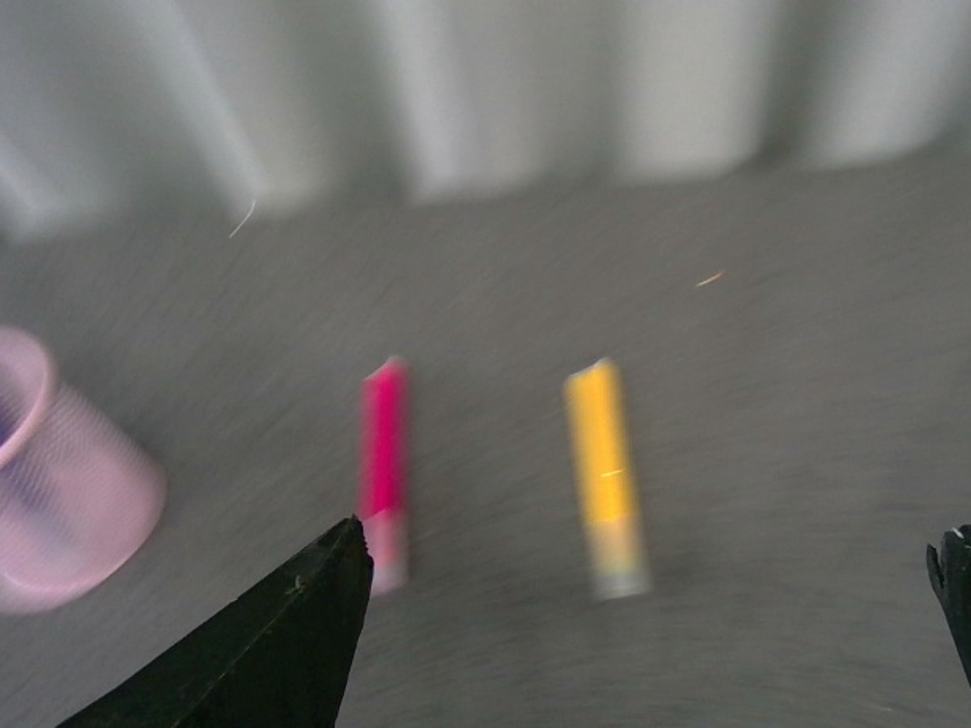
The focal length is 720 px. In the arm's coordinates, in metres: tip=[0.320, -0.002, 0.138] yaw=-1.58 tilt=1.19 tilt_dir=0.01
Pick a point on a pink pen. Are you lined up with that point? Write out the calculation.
Pink pen: pixel (386, 461)
Where the gripper would land, going straight down: below the image
Gap right in the image ≈ -0.111 m
Gap up in the image ≈ 0.145 m
Image right, in the arm's axes = (cos(yaw), sin(yaw)) = (cos(-1.58), sin(-1.58)) = (-0.009, -1.000)
Image up, in the arm's axes = (-sin(yaw), cos(yaw)) = (1.000, -0.009)
Move = gap right · image right + gap up · image up = -0.111 · (-0.009, -1.000) + 0.145 · (1.000, -0.009) = (0.146, 0.110) m
Goal = tip + move = (0.320, -0.002) + (0.146, 0.110) = (0.466, 0.108) m
Distance to move = √(0.146² + 0.110²) = 0.183 m
Lined up (within 0.02 m)? 0.183 ≥ 0.02, so no
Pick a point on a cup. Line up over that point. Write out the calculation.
Cup: pixel (24, 495)
Where the gripper would land, going straight down: below the image
Gap right in the image ≈ -0.229 m
Gap up in the image ≈ 0.090 m
Image right, in the arm's axes = (cos(yaw), sin(yaw)) = (cos(-1.58), sin(-1.58)) = (-0.009, -1.000)
Image up, in the arm's axes = (-sin(yaw), cos(yaw)) = (1.000, -0.009)
Move = gap right · image right + gap up · image up = -0.229 · (-0.009, -1.000) + 0.090 · (1.000, -0.009) = (0.092, 0.228) m
Goal = tip + move = (0.320, -0.002) + (0.092, 0.228) = (0.412, 0.226) m
Distance to move = √(0.092² + 0.228²) = 0.246 m
Already lined up (within 0.02 m)? 0.246 ≥ 0.02, so no
